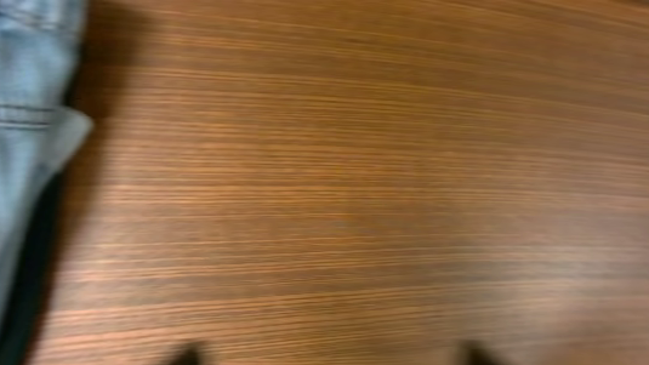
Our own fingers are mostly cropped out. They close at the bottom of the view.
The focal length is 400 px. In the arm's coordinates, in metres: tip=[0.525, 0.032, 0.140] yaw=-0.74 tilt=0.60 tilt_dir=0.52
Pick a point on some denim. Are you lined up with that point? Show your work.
Denim: at (16, 135)
Where the gripper would land if lowered vertically: (283, 301)
Error right in the image ≈ -0.126 m
Error up in the image ≈ 0.079 m
Image right, in the arm's axes = (cos(yaw), sin(yaw)) = (cos(-0.74), sin(-0.74)) = (0.738, -0.674)
Image up, in the arm's axes = (-sin(yaw), cos(yaw)) = (0.674, 0.738)
Move = error right × image right + error up × image up = -0.126 × (0.738, -0.674) + 0.079 × (0.674, 0.738) = (-0.040, 0.143) m
Target = tip + move = (0.525, 0.032) + (-0.040, 0.143) = (0.485, 0.175) m
Distance to move = √((-0.040)² + 0.143²) = 0.148 m
Lined up (within 0.02 m)? 0.148 ≥ 0.02, so no
